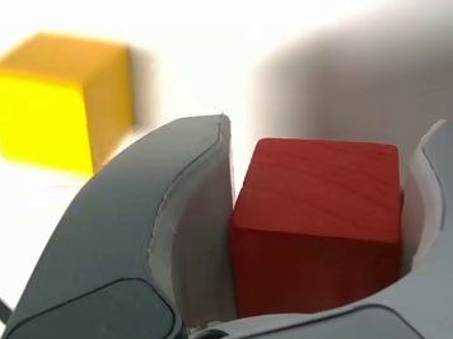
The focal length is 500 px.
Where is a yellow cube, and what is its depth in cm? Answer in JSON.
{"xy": [59, 92], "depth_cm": 16.9}
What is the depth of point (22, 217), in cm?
27.5
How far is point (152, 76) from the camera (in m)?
0.20
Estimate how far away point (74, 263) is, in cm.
8.1
